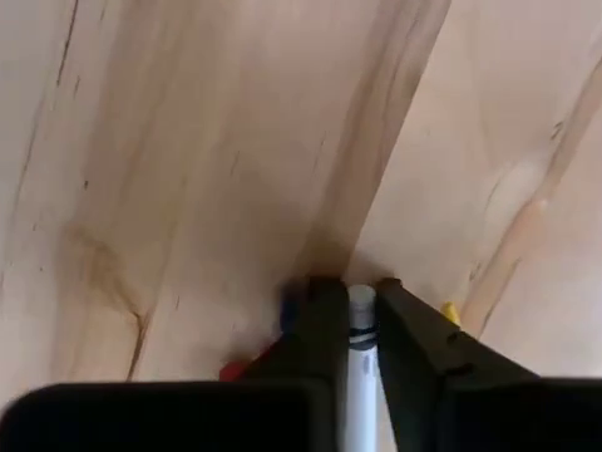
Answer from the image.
How far does the camera sit from the spot at (65, 279) (meters)?
approx. 0.102 m
the depth at the white crayon at (360, 358) (meters)?
approx. 0.099 m
The spot at (381, 237): more than 0.2 m from the lens or not?
no
Estimate how far from the lens the spot at (497, 278) is. Use meters.
approx. 0.100 m
Tell me how far into the scene the spot at (568, 102) sits, measured from the camera. Use meters.
approx. 0.087 m
Depth to the spot at (99, 161), please. Use meters.
approx. 0.093 m
Estimate the distance that separates the white crayon at (360, 358) and the spot at (568, 102). Use meters.
approx. 0.077 m
How far from the camera would you say the spot at (512, 160) is (meters)?
approx. 0.091 m
